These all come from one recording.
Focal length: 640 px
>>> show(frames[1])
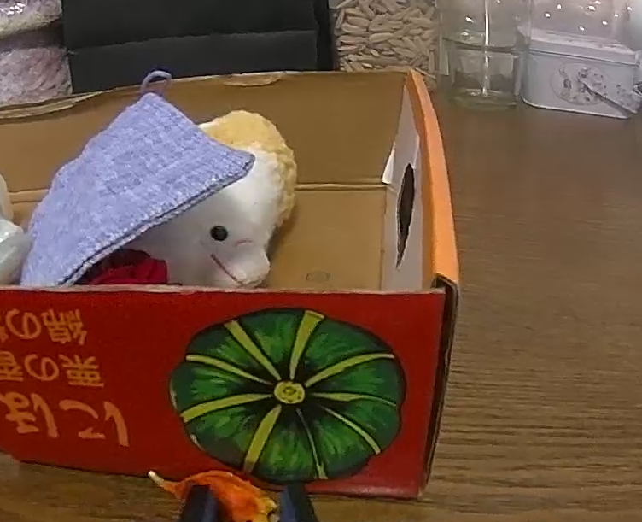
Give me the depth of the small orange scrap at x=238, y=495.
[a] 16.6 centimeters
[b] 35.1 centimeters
[a] 16.6 centimeters
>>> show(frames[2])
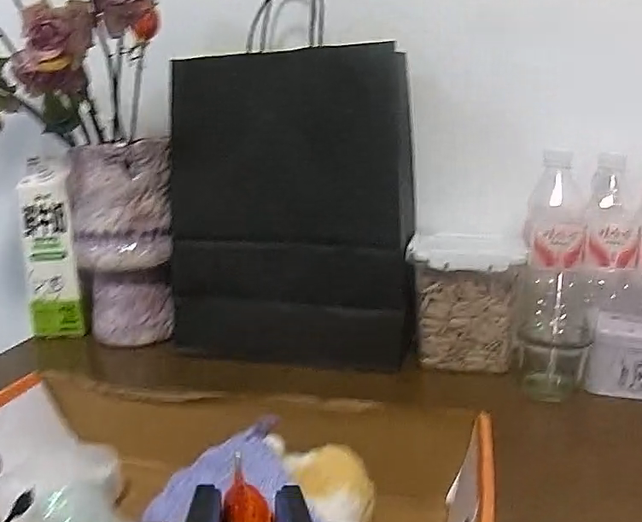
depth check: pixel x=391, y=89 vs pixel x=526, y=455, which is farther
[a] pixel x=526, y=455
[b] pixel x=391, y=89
[b] pixel x=391, y=89
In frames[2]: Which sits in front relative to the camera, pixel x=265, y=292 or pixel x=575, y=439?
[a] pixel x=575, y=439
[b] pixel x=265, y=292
[a] pixel x=575, y=439
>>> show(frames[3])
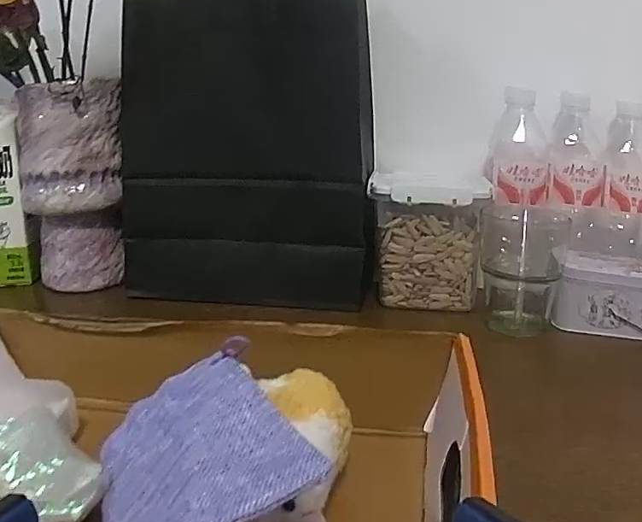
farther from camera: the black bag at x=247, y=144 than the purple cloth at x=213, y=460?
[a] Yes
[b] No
[a] Yes
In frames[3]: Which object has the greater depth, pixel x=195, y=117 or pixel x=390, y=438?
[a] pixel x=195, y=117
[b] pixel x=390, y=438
[a] pixel x=195, y=117
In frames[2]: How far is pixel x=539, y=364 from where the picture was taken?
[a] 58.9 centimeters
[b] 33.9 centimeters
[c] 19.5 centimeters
[a] 58.9 centimeters
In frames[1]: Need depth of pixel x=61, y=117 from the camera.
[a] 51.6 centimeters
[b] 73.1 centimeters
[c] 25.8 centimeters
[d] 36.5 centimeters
[d] 36.5 centimeters
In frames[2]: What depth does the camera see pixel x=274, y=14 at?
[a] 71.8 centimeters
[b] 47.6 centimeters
[a] 71.8 centimeters
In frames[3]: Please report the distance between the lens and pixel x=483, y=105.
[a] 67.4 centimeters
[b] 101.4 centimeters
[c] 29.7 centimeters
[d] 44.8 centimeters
[a] 67.4 centimeters
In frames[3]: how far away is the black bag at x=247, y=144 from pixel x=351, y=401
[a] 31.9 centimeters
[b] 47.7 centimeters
[a] 31.9 centimeters
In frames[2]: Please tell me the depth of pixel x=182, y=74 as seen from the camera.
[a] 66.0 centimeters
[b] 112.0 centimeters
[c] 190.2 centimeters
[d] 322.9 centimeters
[a] 66.0 centimeters
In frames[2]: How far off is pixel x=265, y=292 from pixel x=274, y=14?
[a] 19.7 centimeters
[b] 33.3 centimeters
[b] 33.3 centimeters
